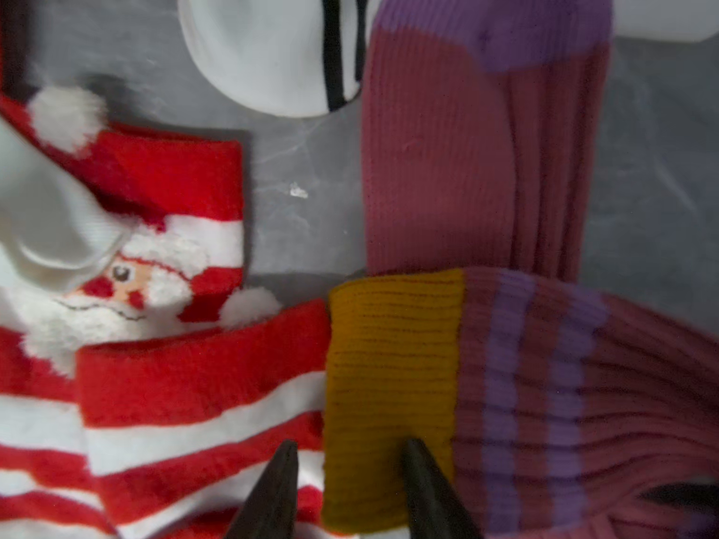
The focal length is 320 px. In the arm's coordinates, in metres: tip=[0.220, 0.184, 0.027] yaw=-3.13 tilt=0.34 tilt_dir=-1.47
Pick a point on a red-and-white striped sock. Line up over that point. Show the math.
Red-and-white striped sock: at (178, 422)
Where the gripper would land: (344, 456)
Error right in the image ≈ -0.048 m
Error up in the image ≈ 0.012 m
Image right, in the arm's axes = (cos(yaw), sin(yaw)) = (cos(-3.13), sin(-3.13)) = (-1.000, -0.012)
Image up, in the arm's axes = (-sin(yaw), cos(yaw)) = (0.012, -1.000)
Move = error right × image right + error up × image up = -0.048 × (-1.000, -0.012) + 0.012 × (0.012, -1.000) = (0.048, -0.011) m
New position = tip + move = (0.220, 0.184) + (0.048, -0.011) = (0.268, 0.173) m
Distance to move = √(0.048² + (-0.011)²) = 0.049 m
Lined up before moving (within 0.02 m)? 0.049 ≥ 0.02, so no
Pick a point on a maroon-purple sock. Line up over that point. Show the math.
Maroon-purple sock: at (586, 402)
Where the gripper would land: (344, 456)
Error right in the image ≈ 0.073 m
Error up in the image ≈ 0.015 m
Image right, in the arm's axes = (cos(yaw), sin(yaw)) = (cos(-3.13), sin(-3.13)) = (-1.000, -0.012)
Image up, in the arm's axes = (-sin(yaw), cos(yaw)) = (0.012, -1.000)
Move = error right × image right + error up × image up = 0.073 × (-1.000, -0.012) + 0.015 × (0.012, -1.000) = (-0.073, -0.016) m
New position = tip + move = (0.220, 0.184) + (-0.073, -0.016) = (0.147, 0.168) m
Distance to move = √((-0.073)² + (-0.016)²) = 0.075 m
Lined up before moving (within 0.02 m)? 0.075 ≥ 0.02, so no
